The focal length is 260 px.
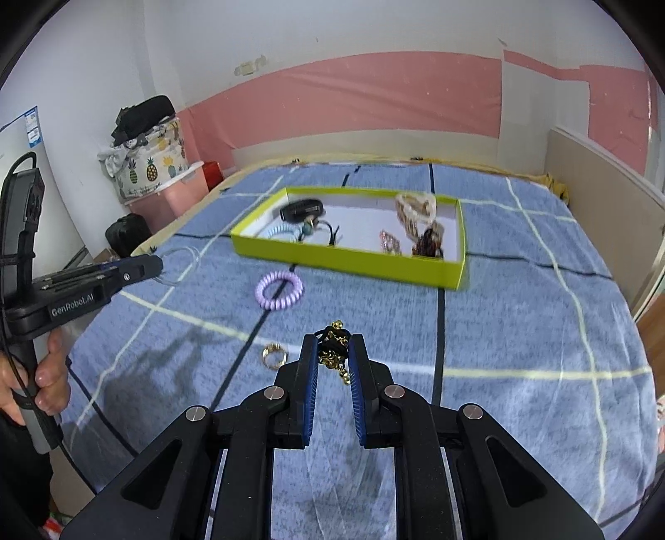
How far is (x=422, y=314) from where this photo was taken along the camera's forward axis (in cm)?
21.8

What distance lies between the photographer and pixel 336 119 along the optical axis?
1260 millimetres

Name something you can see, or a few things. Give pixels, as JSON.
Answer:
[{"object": "purple coil hair tie", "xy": [279, 289]}, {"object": "small gold ring", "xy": [274, 357]}]

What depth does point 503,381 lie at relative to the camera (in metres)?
0.154

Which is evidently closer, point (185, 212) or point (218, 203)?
point (218, 203)

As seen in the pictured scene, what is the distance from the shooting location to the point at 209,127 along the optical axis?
150.8 centimetres

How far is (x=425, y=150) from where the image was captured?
48.05 inches

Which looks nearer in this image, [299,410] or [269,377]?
[299,410]

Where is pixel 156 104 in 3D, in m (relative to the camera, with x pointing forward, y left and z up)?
(0.942, 0.991, 0.997)

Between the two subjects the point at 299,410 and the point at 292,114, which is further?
the point at 292,114

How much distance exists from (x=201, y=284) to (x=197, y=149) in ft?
6.410

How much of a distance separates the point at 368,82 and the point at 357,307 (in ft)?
4.463

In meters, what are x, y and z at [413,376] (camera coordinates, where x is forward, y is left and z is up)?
(0.176, -0.062, -0.073)

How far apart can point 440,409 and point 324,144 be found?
157.9cm

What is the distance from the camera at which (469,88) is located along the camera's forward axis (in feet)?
2.891

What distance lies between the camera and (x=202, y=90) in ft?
4.268

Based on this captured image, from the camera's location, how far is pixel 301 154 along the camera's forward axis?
1.484m

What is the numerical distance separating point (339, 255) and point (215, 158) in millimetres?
1918
